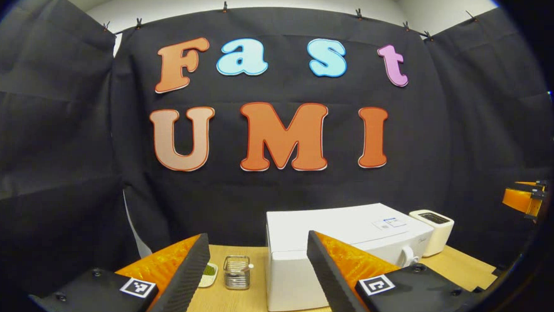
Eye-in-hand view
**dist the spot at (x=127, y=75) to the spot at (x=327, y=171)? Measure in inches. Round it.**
Somewhere around 44 inches.

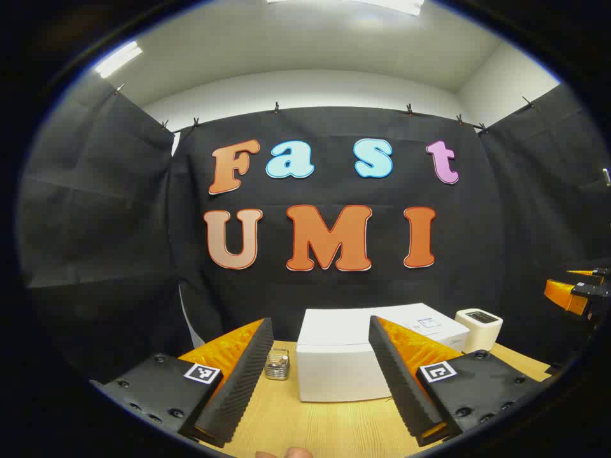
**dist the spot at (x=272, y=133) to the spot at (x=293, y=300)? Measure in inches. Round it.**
Somewhere around 38 inches.

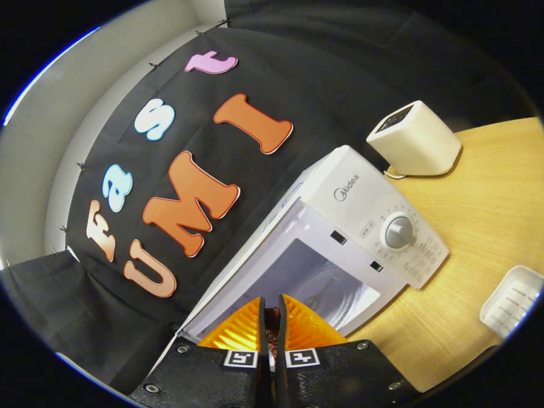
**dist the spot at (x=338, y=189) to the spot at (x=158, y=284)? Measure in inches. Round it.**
Somewhere around 36 inches.

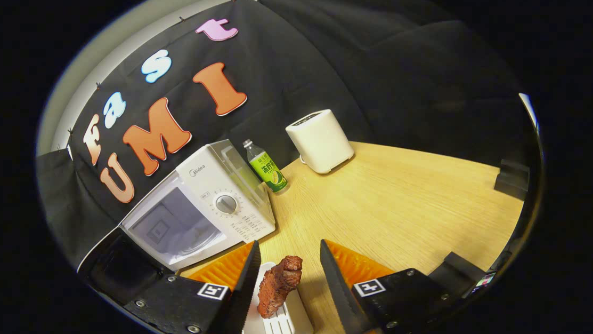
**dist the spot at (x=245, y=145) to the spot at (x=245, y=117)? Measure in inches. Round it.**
Somewhere around 12 inches.

